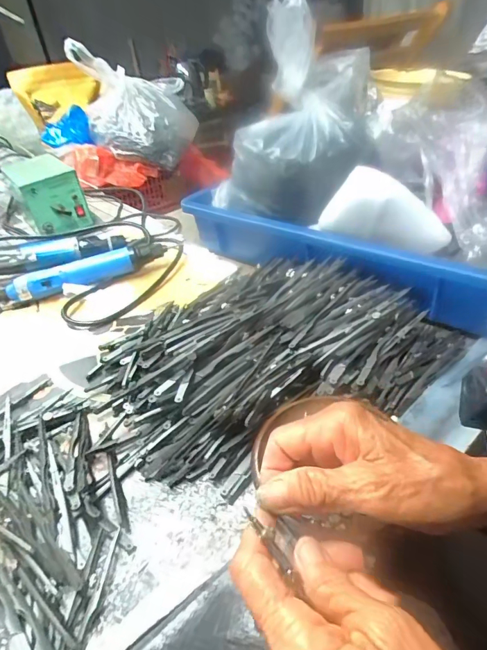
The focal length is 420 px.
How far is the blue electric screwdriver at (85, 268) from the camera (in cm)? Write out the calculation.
Edges: (5, 294), (167, 250)
True span across the line of sight ≈ 22.9 cm
Span in pixels = √((167 - 5)² + (294 - 250)²) = 168 px
Depth = focal length × true span / span in pixels = 420 × 22.9 / 168 = 57.2 cm
